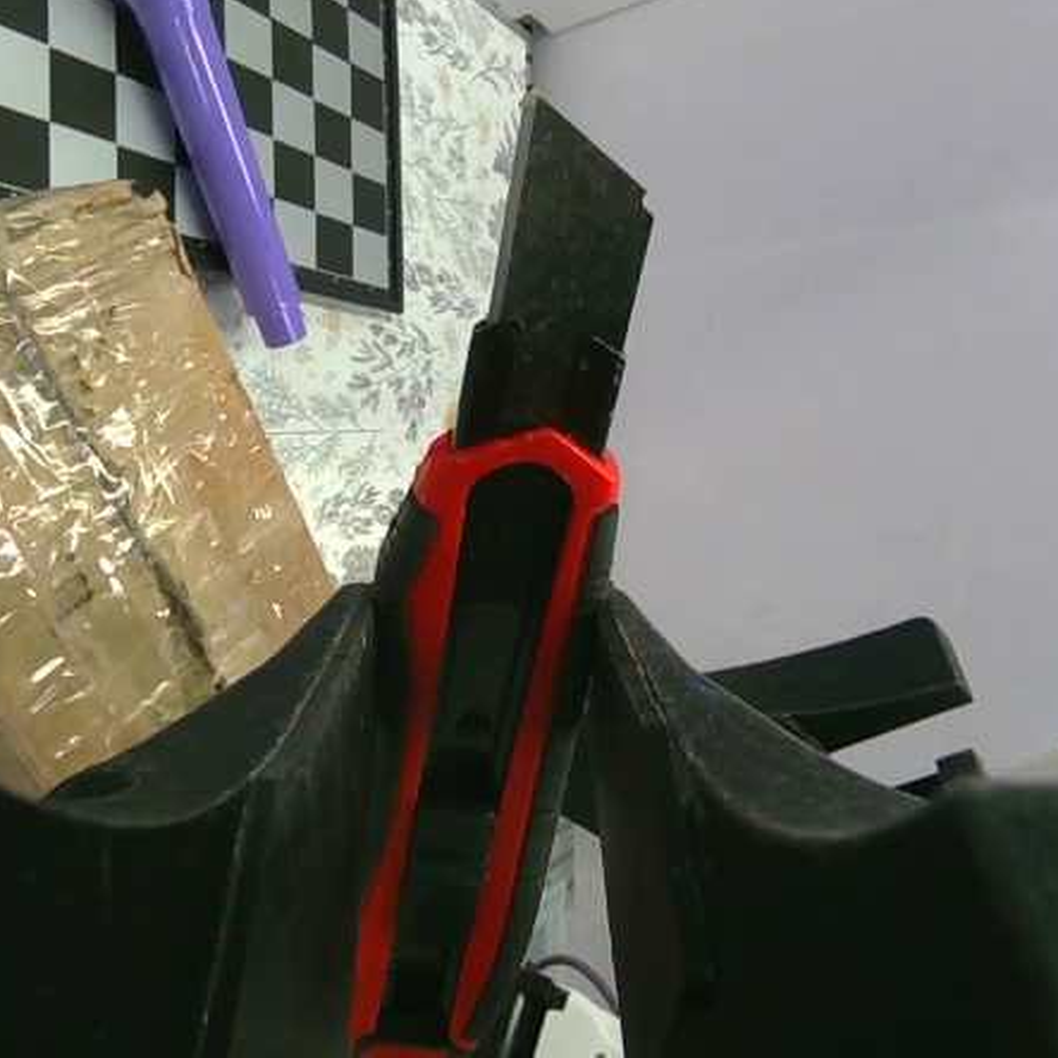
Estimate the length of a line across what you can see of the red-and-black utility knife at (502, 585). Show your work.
True size ~ 3.0 cm
Edges: (381, 561), (592, 603)
Size in pixels = sqrt((592 - 381)**2 + (603 - 561)**2) = 215 px
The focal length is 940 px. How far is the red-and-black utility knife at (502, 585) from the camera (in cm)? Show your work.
Distance = focal length * true size / size in pixels = 940 * 3.0 / 215 = 13.1 cm
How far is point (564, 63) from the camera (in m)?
0.887
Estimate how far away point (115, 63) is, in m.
0.460
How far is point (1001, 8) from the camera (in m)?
0.691
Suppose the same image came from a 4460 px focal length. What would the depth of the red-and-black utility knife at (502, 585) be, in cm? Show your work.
Distance = focal length * true size / size in pixels = 4460 * 3.0 / 215 = 62.2 cm
